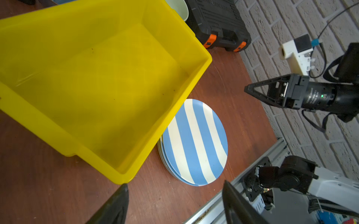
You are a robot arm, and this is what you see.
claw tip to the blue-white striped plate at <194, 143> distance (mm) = 258
